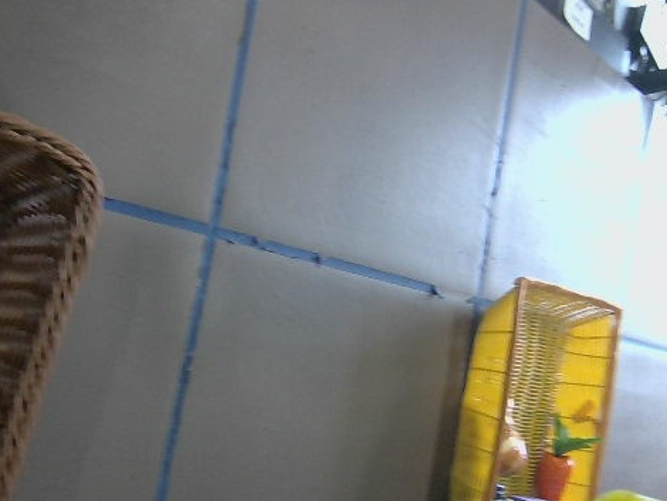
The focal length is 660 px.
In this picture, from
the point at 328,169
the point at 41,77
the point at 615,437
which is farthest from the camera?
the point at 615,437

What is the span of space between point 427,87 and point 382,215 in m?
0.156

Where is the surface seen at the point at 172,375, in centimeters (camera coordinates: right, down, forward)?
(-12.7, 9.9, 51.2)

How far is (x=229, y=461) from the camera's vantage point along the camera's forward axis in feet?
1.798

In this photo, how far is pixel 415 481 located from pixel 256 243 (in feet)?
1.095

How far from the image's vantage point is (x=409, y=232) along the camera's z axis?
2.321 ft

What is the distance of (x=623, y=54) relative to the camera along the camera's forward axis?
3.505 feet

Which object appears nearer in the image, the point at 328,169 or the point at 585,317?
the point at 328,169

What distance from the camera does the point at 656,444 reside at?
1.141 meters

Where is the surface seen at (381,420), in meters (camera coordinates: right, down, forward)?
(0.049, 0.176, 0.678)

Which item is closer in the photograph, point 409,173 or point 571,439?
point 409,173

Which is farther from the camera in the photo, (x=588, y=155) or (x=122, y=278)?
(x=588, y=155)

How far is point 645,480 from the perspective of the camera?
43.84 inches

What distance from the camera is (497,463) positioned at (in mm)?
706

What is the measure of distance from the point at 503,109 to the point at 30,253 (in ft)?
1.959

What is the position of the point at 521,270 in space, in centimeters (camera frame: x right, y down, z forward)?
(23.7, 2.6, 85.3)

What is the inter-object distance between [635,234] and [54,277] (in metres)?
0.931

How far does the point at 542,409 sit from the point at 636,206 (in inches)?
15.51

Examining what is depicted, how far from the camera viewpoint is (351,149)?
0.650m

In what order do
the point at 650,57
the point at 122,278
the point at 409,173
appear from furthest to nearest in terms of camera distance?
the point at 650,57 > the point at 409,173 > the point at 122,278

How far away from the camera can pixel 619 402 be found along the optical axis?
1043 mm

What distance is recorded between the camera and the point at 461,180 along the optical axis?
77.0 cm

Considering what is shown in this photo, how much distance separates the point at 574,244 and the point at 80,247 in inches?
28.72
